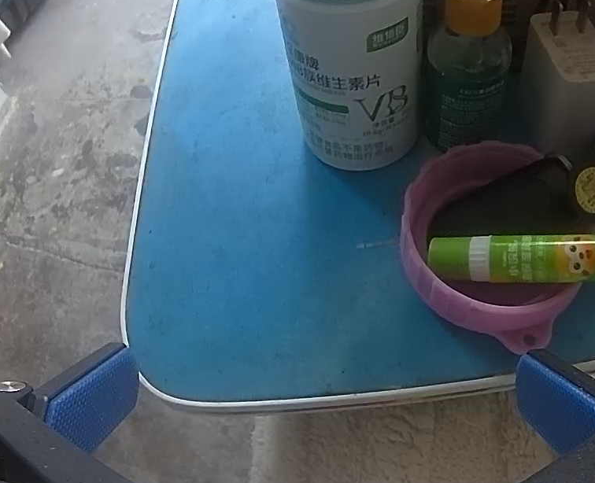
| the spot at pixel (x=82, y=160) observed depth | 84cm. |
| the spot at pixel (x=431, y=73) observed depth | 20cm. |
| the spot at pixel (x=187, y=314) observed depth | 20cm. |
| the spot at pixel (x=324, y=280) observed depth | 21cm. |
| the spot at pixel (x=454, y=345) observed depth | 18cm. |
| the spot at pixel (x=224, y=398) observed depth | 19cm. |
